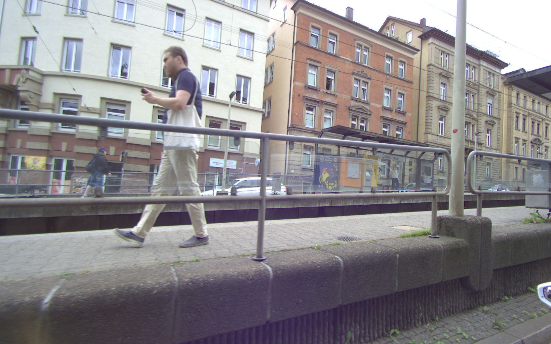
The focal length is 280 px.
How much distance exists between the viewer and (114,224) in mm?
9009

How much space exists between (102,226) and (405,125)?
2907cm

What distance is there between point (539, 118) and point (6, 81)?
206 ft

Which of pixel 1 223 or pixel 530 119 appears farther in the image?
pixel 530 119

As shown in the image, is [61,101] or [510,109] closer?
[61,101]

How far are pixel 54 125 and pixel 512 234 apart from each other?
22.1 meters

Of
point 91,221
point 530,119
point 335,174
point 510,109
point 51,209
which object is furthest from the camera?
point 530,119

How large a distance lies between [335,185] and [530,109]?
1807 inches

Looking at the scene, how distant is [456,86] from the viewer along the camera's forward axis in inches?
125

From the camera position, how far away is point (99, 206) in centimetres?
818

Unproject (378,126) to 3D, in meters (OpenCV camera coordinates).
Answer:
(10.06, -4.56, 28.10)

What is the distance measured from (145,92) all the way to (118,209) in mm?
7263

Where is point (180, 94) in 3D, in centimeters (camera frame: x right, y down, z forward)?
(-79, -63, 232)

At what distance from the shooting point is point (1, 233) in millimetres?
7713

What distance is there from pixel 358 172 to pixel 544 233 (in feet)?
36.2

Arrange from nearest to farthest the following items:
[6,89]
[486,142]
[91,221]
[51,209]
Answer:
[51,209]
[91,221]
[6,89]
[486,142]

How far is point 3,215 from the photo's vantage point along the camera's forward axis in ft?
23.9

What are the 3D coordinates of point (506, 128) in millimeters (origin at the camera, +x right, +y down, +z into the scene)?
(31985, -6124, 39452)

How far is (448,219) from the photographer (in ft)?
9.89

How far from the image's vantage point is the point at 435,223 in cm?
310

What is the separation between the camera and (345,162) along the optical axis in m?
14.1

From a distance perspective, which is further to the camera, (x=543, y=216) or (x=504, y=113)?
(x=504, y=113)

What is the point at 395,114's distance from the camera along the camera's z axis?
29.2 metres
